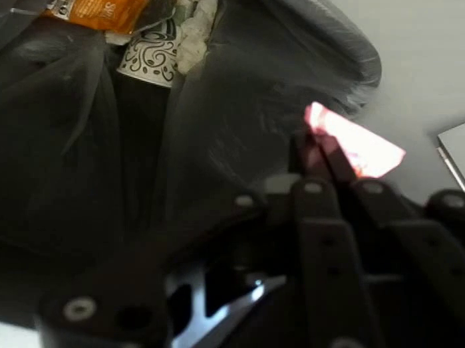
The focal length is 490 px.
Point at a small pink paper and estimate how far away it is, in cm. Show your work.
Pixel: (375, 157)
Endpoints: (305, 121), (391, 169)
Size in pixels = sqrt((391 - 305)**2 + (169 - 121)**2) = 98 px
Actual size ~ 3.4 cm
Depth = focal length * actual size / size in pixels = 490 * 3.4 / 98 = 17.0 cm
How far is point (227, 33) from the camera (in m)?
0.573
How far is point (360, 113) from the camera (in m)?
0.459
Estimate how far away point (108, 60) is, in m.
0.624
